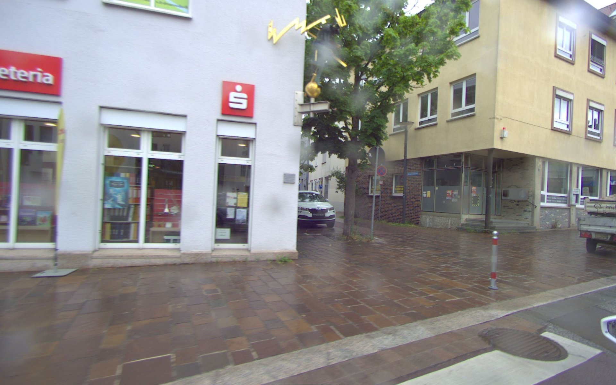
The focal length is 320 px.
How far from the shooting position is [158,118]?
6238 millimetres

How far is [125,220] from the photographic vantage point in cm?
654

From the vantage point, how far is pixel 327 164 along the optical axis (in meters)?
31.2

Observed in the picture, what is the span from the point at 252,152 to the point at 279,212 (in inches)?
54.4

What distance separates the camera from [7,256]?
5516 millimetres

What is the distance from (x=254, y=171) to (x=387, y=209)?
13136 mm

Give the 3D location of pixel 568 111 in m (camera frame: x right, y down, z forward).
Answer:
(12.60, -3.93, 15.42)

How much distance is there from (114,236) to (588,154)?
21353 millimetres

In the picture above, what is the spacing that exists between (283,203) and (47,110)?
4.65 meters

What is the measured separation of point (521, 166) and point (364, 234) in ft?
32.1

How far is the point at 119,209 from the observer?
640 centimetres

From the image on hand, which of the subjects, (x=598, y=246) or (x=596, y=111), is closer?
(x=598, y=246)

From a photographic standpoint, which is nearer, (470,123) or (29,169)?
(29,169)

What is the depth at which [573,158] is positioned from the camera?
15.8 meters

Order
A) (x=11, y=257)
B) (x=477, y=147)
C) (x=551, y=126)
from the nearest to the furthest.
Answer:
(x=11, y=257) → (x=477, y=147) → (x=551, y=126)

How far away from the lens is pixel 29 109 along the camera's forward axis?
223 inches

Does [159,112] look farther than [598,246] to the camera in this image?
No

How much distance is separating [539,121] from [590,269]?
28.7 ft

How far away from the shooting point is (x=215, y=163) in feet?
21.7

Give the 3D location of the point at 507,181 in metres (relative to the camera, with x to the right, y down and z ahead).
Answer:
(9.59, -0.62, 15.41)

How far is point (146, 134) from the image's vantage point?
6304mm

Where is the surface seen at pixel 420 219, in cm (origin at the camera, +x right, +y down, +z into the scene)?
(572, 125, 1637)

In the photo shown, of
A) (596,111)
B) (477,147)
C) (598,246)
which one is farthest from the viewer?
(596,111)
